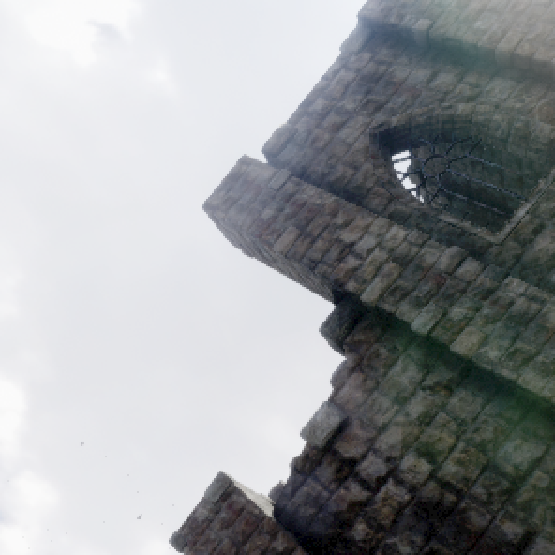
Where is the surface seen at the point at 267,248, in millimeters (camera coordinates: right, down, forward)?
(-183, -443, 10979)

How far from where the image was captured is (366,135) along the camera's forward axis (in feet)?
37.6

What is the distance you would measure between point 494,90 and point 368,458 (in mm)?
6507

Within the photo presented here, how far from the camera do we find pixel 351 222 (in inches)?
401

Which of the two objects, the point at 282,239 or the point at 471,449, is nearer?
the point at 471,449

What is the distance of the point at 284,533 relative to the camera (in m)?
7.91

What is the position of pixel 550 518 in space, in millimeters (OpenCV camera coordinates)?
(3384, 2974, 7074)

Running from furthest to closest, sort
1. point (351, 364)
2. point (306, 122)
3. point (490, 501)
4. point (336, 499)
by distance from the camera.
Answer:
1. point (306, 122)
2. point (351, 364)
3. point (336, 499)
4. point (490, 501)

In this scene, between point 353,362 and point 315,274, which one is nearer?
point 353,362

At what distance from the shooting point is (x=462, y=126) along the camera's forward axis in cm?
1102

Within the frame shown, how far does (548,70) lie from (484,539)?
7385 mm

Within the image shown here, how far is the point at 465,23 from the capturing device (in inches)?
450

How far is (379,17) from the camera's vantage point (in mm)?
12371

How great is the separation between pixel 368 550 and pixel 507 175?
373 inches

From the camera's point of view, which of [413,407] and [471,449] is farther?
[413,407]

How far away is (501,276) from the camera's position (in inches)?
338

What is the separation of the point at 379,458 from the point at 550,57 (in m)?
6.81

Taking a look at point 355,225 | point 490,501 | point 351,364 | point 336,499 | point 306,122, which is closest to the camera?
point 490,501

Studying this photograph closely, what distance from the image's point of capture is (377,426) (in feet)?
27.9

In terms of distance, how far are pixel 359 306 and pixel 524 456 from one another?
3.33 metres

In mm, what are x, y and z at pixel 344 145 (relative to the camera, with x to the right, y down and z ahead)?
(1196, -2268, 11565)

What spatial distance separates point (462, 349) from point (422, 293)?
3.64ft

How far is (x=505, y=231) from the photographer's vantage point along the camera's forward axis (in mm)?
9409
